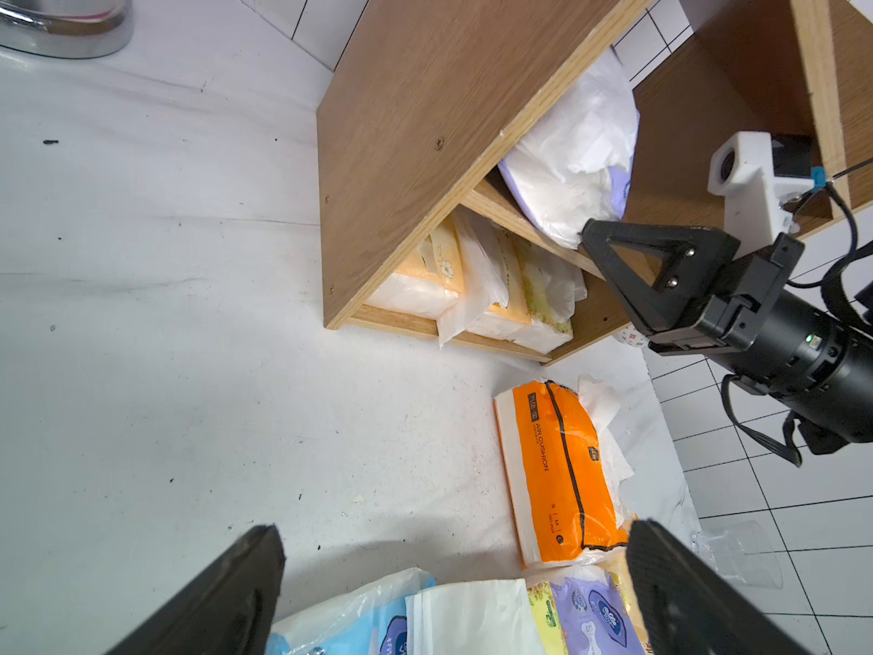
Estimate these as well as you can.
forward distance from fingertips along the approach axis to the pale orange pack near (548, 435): 206 millimeters
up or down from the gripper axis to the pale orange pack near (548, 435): down
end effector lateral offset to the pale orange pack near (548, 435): right by 103 millimeters
